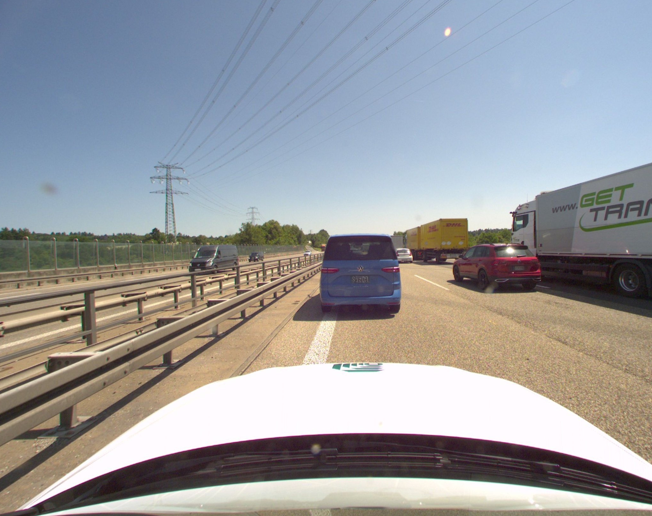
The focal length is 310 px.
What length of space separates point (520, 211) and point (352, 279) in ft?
36.8

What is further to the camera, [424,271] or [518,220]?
[424,271]

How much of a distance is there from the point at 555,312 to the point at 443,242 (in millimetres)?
20830

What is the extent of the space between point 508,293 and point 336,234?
6.26 meters

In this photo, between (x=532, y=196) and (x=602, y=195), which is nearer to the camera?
(x=602, y=195)

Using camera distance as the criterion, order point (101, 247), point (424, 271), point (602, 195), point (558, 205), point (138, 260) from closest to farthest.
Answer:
1. point (602, 195)
2. point (558, 205)
3. point (424, 271)
4. point (101, 247)
5. point (138, 260)

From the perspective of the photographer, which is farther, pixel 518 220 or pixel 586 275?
pixel 518 220

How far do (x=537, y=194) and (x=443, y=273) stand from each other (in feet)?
21.8

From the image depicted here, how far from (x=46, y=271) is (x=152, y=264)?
12.5 m

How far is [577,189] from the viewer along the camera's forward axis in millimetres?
9844

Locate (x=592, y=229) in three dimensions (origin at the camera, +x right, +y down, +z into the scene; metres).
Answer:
(8.73, -0.92, 9.25)

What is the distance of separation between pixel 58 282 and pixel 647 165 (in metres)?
35.8

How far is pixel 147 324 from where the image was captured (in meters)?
6.54

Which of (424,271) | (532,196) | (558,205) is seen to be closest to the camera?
(558,205)

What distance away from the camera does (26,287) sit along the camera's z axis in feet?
77.6

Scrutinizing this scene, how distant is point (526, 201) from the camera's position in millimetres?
12652

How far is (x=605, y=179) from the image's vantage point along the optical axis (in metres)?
8.66

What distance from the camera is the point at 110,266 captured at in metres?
32.4

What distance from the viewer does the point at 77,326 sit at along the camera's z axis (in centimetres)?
752

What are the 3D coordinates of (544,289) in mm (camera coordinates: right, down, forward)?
(7622, 1083, 10066)

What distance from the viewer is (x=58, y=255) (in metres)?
27.1

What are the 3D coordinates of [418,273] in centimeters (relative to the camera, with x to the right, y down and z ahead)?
(558, 90, 1782)

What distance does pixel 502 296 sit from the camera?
903 centimetres
